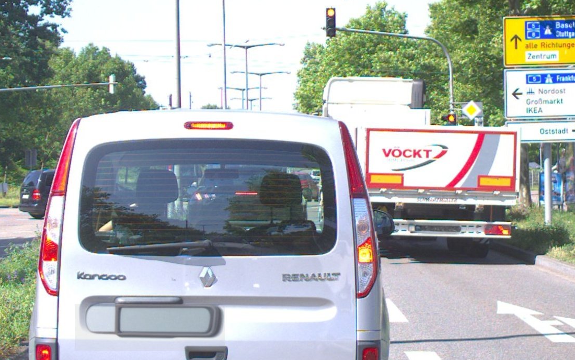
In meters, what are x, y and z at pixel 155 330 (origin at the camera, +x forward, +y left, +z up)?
(8.19, 0.60, -0.68)

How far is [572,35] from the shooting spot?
41.7 m

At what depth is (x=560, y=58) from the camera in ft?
137

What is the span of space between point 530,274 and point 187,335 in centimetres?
1984

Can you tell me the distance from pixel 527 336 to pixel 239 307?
911 centimetres

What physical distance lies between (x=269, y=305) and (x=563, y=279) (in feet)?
59.8

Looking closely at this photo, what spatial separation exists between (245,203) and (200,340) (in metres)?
0.65

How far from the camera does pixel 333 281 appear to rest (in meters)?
8.10

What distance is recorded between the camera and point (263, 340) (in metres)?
8.35

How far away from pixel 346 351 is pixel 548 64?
34371 millimetres

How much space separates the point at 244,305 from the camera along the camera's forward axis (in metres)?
8.08

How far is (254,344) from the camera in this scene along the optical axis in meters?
8.08

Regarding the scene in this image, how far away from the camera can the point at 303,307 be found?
8082mm

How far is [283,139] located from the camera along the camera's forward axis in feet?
26.8

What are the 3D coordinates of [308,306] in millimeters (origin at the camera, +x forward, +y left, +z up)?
(8065, -94, -564)

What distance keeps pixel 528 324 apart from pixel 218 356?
1042 centimetres

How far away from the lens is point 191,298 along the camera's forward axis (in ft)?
26.4

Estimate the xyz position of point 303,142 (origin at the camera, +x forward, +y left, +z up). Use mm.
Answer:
(8167, -73, 172)
